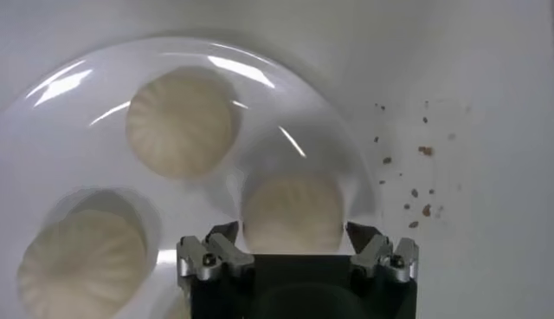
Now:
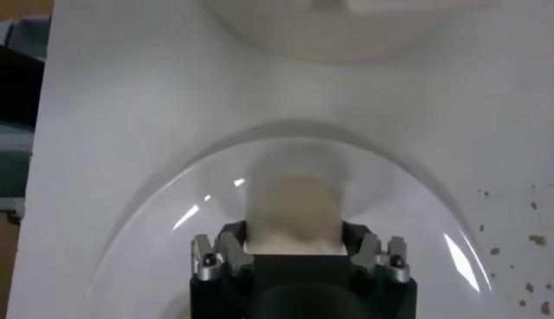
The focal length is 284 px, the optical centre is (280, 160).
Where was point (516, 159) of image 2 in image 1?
[412, 76]
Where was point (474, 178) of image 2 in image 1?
[372, 92]
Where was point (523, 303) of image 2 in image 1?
[408, 208]
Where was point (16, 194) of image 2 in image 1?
out of view
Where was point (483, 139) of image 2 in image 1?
[383, 55]
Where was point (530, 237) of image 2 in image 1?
[419, 148]
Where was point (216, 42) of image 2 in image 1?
out of view
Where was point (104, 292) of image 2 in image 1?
out of view
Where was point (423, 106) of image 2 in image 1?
[326, 21]
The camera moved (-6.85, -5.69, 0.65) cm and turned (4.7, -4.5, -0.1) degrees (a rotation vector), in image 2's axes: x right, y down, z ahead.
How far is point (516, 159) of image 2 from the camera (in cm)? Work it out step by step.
Match in image 1: (412, 76)
Lens distortion: small
With the camera's turn undone = (412, 76) rotated by (-4.7, 4.5, 0.1) degrees = (437, 98)
Disparity in x = 437 − 516 = -79 px
Pixels from centre = 437 − 280 = 157 px
Depth = (focal length × move right − pixels from centre × move ahead) / disparity = (284 × (-6.85) − 157 × 0.65) / (-79) = (-1945.4 − 102.05) / (-79) = -2047.45 / (-79) = 25.9 cm
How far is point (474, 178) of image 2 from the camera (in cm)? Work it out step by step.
Match in image 1: (372, 92)
Lens distortion: small
With the camera's turn undone = (372, 92) rotated by (-4.7, 4.5, 0.1) degrees = (396, 115)
Disparity in x = 396 − 474 = -78 px
Pixels from centre = 396 − 280 = 116 px
Depth = (focal length × move right − pixels from centre × move ahead) / disparity = (284 × (-6.85) − 116 × 0.65) / (-78) = (-1945.4 − 75.4) / (-78) = -2020.8 / (-78) = 25.9 cm
